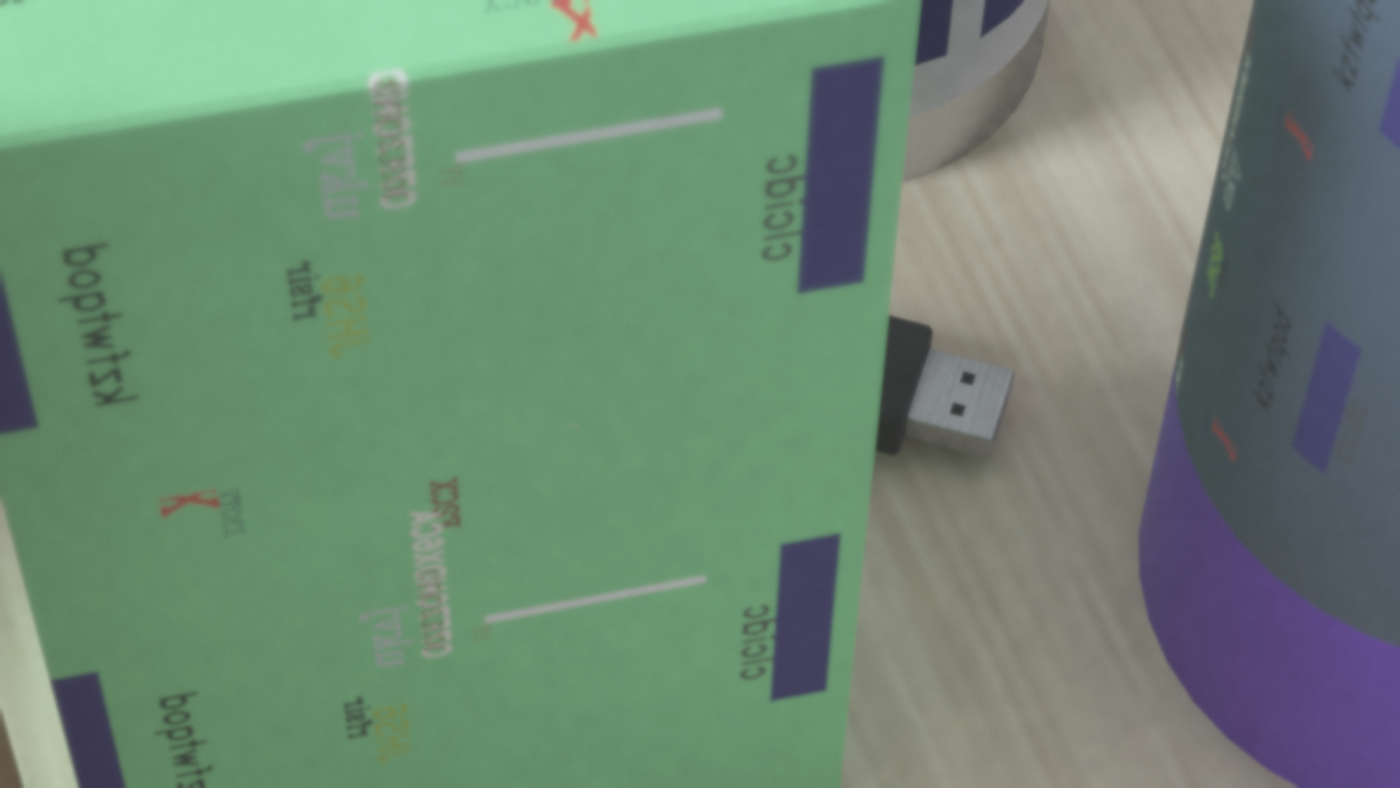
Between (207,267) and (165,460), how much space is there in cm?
3.1

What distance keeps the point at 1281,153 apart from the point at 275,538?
11.3 cm

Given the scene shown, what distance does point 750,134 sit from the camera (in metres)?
0.336

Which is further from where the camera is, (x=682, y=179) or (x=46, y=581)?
(x=46, y=581)

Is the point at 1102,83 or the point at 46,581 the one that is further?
the point at 1102,83

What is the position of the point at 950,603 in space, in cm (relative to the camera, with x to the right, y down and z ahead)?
(3.3, 2.7, 47.1)

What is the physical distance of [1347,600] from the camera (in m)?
0.420

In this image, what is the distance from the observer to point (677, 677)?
41.7 centimetres

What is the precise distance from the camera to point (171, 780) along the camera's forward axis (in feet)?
1.344

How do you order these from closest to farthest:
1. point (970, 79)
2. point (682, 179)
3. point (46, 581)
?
point (682, 179) → point (46, 581) → point (970, 79)

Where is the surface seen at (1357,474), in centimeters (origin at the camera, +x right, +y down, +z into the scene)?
(7.3, 0.9, 40.1)

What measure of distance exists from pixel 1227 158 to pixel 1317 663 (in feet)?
0.221

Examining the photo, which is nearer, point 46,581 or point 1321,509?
point 46,581

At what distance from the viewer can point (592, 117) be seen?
12.93 inches

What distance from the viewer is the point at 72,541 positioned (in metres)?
0.366

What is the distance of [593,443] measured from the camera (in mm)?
372

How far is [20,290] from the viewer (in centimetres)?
33.0

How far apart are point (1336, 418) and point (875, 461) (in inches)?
3.86

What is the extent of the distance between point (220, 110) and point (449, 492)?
70 millimetres

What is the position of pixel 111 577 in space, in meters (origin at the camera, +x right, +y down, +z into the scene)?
(-0.061, 0.019, 0.373)

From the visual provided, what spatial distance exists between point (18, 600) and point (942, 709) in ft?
0.395

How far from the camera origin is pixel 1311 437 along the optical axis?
40.3 cm

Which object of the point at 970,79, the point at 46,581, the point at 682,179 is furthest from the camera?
the point at 970,79
